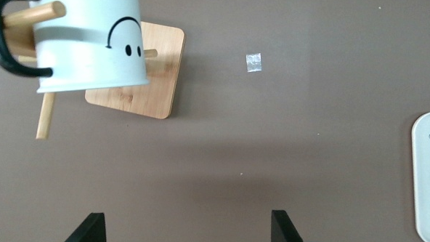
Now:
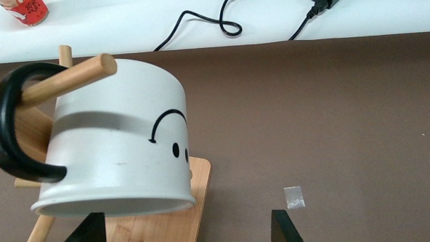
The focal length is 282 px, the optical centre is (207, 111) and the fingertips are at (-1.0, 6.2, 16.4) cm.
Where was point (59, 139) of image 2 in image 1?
[42, 46]
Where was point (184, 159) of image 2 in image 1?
[136, 55]
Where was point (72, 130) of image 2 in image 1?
[48, 40]
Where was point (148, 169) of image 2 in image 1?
[108, 68]
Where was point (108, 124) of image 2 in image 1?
[74, 36]
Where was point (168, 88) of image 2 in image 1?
out of view
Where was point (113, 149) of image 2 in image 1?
[81, 55]
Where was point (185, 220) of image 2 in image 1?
[164, 80]
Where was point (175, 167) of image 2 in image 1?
[129, 63]
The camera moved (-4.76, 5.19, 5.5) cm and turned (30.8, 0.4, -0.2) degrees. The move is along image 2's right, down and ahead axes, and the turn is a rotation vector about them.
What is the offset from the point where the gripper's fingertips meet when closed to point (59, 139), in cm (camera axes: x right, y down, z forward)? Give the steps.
Same point in image 1: (42, 46)
Lens distortion: small
Without the rotation = (42, 46) rotated by (-30.8, -0.4, 0.2) degrees = (35, 201)
Parallax in y = 201 − 139 = 62 px
Pixels from centre = 201 − 111 = 90 px
Depth = (focal length × move down − pixels from centre × move ahead) ÷ parallax = (282 × 5.19 − 90 × 5.5) ÷ 62 = (1463.58 − 495) ÷ 62 = 968.58 ÷ 62 = 15.6 cm
Right of the camera = (x − centre x) × depth ÷ focal length = (59 − 207) × 15.6 ÷ 282 = -8.2 cm
Down from the camera = (y − centre y) × depth ÷ focal length = (139 − 111) × 15.6 ÷ 282 = 1.5 cm
Offset = (right, down, depth) − fingertips = (-8.2, 1.5, 15.6) − (-1.0, 6.2, 16.4) = (-7.2, -4.7, -0.8) cm
If I closed now, would that point be between the fingertips? no
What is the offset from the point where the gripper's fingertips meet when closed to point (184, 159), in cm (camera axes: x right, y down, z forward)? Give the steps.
Same point in image 1: (136, 55)
Lens distortion: small
Without the rotation = (136, 55) rotated by (-30.8, -0.4, 0.2) degrees = (131, 211)
Parallax in x = 131 − 184 = -53 px
Pixels from centre = 131 − 207 = -76 px
Depth = (focal length × move right − pixels from centre × move ahead) ÷ parallax = (282 × (-4.76) − (-76) × 5.5) ÷ (-53) = (-1342.32 − (-418)) ÷ (-53) = -924.32 ÷ (-53) = 17.4 cm
Right of the camera = (x − centre x) × depth ÷ focal length = (184 − 207) × 17.4 ÷ 282 = -1.4 cm
Down from the camera = (y − centre y) × depth ÷ focal length = (159 − 111) × 17.4 ÷ 282 = 3.0 cm
Offset = (right, down, depth) − fingertips = (-1.4, 3.0, 17.4) − (-1.0, 6.2, 16.4) = (-0.4, -3.2, 1.0) cm
If I closed now, would that point be between the fingertips? no
